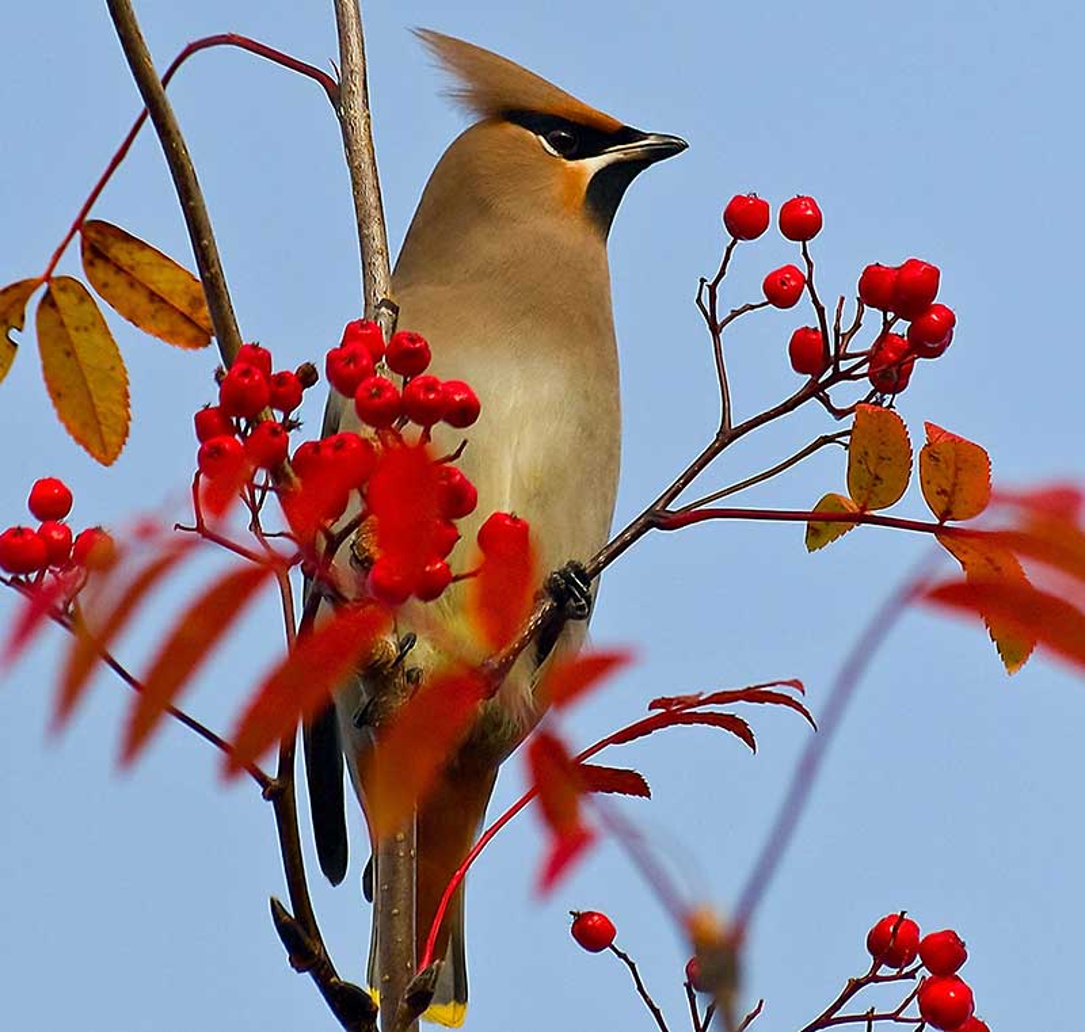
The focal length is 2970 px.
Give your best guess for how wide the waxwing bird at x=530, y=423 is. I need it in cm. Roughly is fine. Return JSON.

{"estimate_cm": 5}

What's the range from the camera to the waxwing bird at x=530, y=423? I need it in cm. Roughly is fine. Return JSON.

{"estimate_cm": 52}

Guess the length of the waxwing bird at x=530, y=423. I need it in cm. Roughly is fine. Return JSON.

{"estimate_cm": 17}

